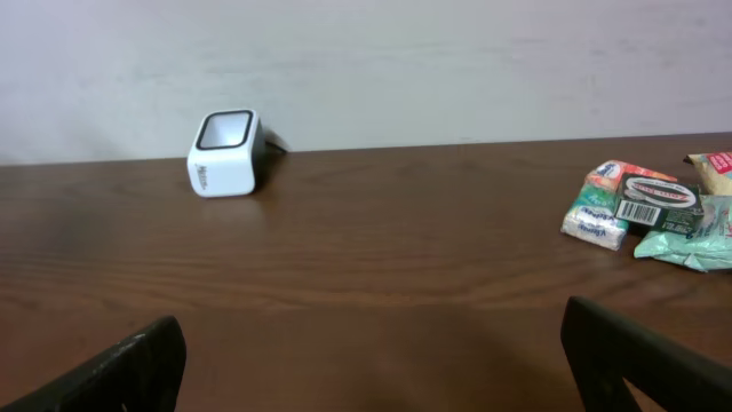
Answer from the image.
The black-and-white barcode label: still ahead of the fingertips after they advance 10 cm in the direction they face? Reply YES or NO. YES
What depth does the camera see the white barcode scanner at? roughly 48.6 cm
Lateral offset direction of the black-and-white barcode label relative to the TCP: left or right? right
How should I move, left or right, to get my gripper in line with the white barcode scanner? left
